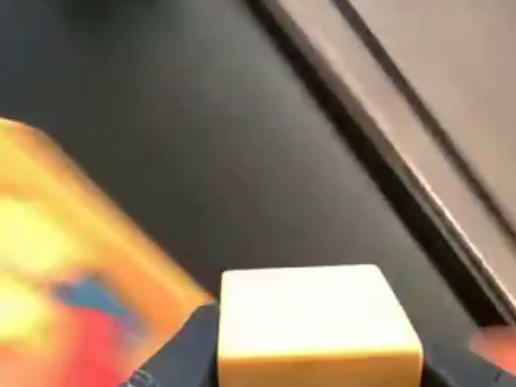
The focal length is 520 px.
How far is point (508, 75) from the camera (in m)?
2.019
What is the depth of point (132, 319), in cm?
33.4
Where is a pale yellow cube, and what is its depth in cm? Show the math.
Pixel: (320, 346)
Opposite edges: (220, 386), (419, 376)
Apparent span = √((419 − 220)² + (386 − 376)²) = 199 px
Physical span ≈ 3.1 cm
Depth = focal length × physical span ÷ apparent span = 520 × 3.1 ÷ 199 = 8.1 cm
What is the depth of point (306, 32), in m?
0.488
